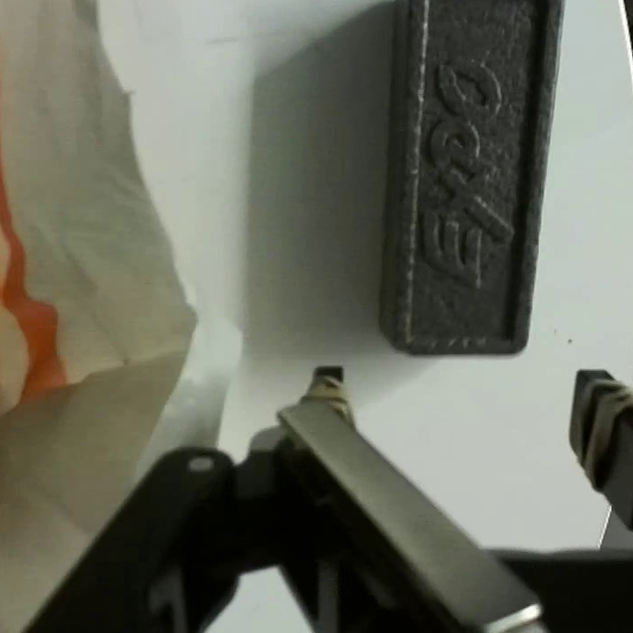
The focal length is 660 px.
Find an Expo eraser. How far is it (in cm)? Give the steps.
Location: (470, 170)
Opposite edges: (388, 164), (543, 175)
Size in the image = sqrt((543 - 388)^2 + (175 - 164)^2) = 155 px
True size ≈ 5.4 cm
Depth = focal length * true size / size in the image = 660 * 5.4 / 155 = 23.0 cm
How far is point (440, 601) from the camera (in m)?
0.074
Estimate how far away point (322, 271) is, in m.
0.258
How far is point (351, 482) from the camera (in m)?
0.100
